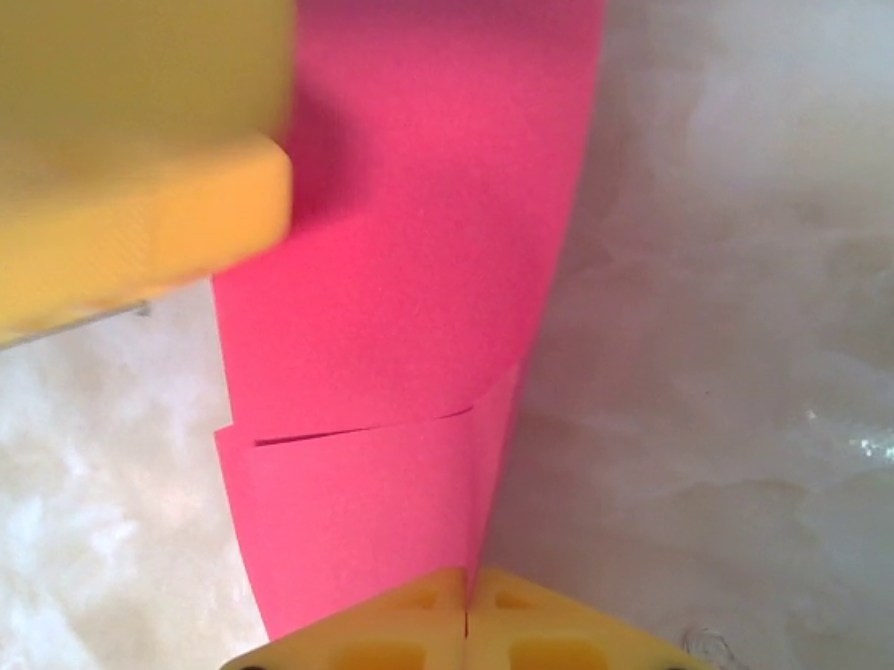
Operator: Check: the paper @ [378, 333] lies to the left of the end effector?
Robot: Yes.
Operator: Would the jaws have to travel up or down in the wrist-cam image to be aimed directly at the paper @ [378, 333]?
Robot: Up in the wrist-cam view.
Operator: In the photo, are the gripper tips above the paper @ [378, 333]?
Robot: No.
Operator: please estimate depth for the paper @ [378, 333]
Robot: Approximately 11.9 cm.
